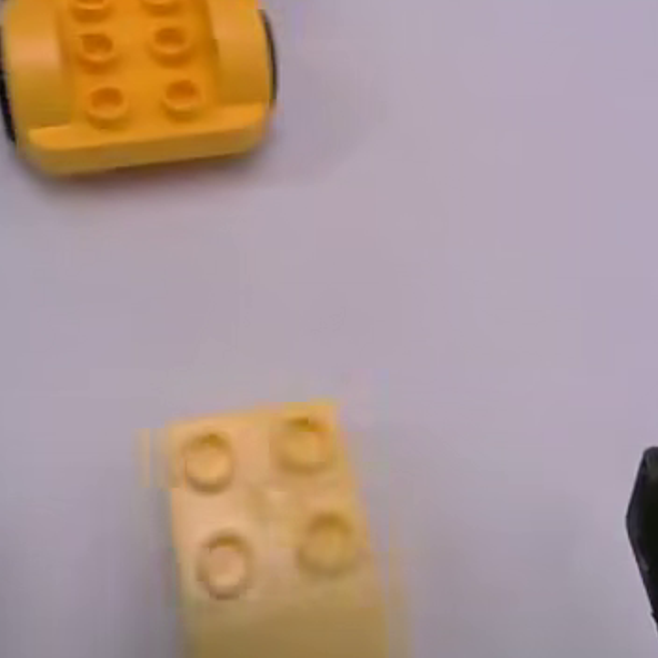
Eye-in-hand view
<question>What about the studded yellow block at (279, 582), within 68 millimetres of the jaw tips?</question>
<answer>Yes</answer>
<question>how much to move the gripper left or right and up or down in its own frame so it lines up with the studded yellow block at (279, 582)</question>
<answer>1 millimetre to the right, 26 millimetres down</answer>
